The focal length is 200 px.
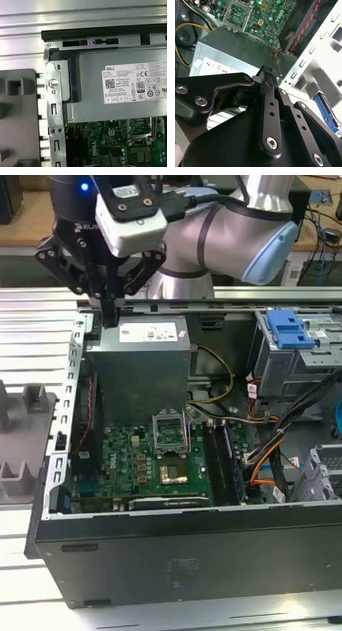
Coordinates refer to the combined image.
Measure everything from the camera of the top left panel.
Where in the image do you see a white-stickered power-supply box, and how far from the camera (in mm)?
(127,83), 218 mm

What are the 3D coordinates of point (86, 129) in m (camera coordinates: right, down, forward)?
(0.005, 0.083, 0.358)

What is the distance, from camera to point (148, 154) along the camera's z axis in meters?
0.350

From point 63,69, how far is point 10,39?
22.6 cm

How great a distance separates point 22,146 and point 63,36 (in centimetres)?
25.2

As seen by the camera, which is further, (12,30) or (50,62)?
(12,30)

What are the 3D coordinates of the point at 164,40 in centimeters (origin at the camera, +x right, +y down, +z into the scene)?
(8.9, -4.7, 20.8)

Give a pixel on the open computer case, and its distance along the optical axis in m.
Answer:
(137, 37), 0.209 m

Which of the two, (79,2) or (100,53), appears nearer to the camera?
(100,53)

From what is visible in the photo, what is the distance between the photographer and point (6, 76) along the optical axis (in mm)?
380

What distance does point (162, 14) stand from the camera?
0.376m

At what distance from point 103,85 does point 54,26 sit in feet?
0.706

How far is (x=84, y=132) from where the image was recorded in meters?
0.358

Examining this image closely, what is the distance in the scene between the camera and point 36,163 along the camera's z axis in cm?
36.9

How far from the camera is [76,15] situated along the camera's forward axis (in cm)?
38.3

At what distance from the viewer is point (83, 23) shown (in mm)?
382

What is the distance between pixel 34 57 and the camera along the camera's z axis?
38.4 cm

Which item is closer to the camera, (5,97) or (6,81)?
(6,81)

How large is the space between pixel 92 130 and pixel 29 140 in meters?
0.120
